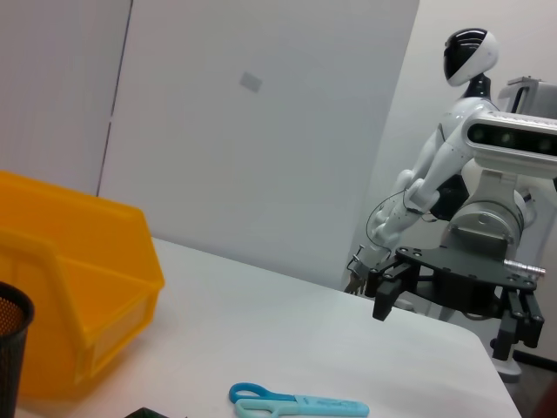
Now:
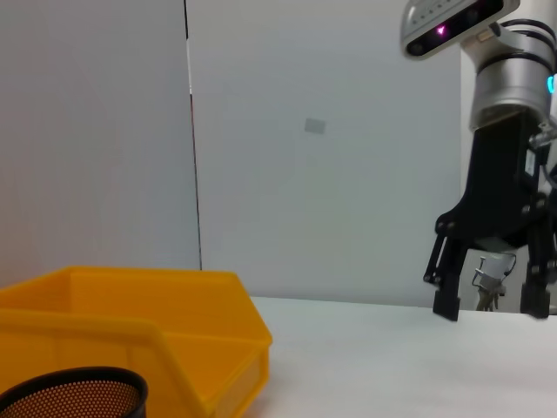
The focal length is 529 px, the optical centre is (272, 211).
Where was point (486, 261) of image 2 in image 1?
[364, 250]
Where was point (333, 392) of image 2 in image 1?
[211, 345]
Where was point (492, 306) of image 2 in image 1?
[358, 290]
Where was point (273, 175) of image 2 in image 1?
[196, 120]
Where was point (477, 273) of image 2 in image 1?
[353, 259]
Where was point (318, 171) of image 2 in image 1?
[242, 128]
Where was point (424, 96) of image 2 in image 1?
[360, 83]
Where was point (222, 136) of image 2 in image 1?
[152, 64]
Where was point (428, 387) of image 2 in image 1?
[299, 356]
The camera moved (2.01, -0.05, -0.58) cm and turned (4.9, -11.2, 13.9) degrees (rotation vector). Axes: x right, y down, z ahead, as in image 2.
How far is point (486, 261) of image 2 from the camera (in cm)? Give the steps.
Match in image 1: (364, 250)
Lens distortion: small
Corrected for the turn = (364, 250) rotated by (-4.9, 11.2, -13.9) degrees = (489, 261)
Disparity in x = 489 - 486 = 3 px, too small to triangulate
Estimated depth ~ 194.9 cm
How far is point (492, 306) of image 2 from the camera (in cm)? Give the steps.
Match in image 1: (358, 290)
Lens distortion: small
Corrected for the turn = (358, 290) rotated by (-4.9, 11.2, -13.9) degrees = (494, 305)
Disparity in x = 494 - 492 = 2 px, too small to triangulate
Estimated depth ~ 198.6 cm
